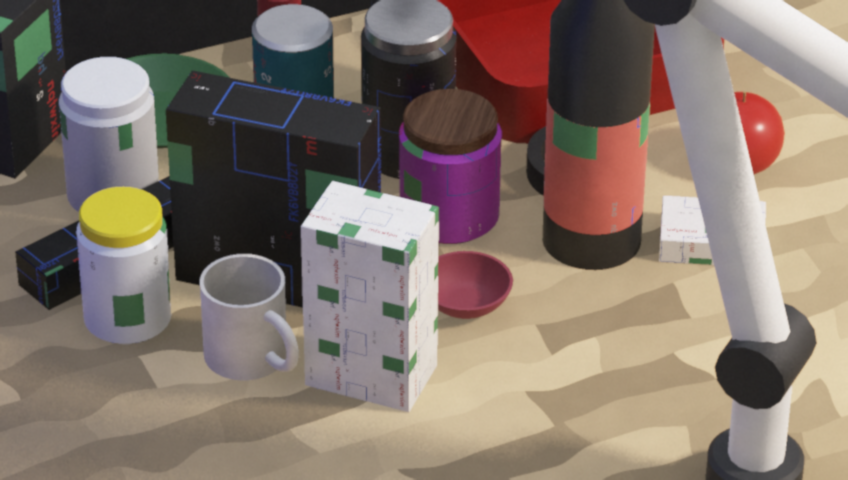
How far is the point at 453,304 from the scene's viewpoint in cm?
263.2

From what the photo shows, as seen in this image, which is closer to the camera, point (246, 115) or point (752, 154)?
point (246, 115)

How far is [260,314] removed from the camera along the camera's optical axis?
2.519 metres

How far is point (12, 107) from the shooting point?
2732 mm

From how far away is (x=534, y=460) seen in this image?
8.144 feet

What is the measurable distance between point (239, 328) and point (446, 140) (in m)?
0.259

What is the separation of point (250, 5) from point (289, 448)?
35.25 inches

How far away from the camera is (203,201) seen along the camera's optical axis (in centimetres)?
259.5

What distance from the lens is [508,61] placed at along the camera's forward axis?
292.0cm

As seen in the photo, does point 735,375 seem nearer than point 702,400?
Yes

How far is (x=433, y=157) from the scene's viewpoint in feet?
8.675

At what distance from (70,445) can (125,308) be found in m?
0.135

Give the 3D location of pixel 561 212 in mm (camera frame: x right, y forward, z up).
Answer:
(119, 2651, 24)

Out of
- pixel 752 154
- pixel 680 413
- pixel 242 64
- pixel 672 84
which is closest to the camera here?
pixel 672 84

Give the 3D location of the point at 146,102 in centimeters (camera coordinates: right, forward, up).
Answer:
(-24.3, 267.8, 12.1)

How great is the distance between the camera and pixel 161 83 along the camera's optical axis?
288.1 centimetres

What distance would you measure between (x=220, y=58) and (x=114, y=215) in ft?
1.386
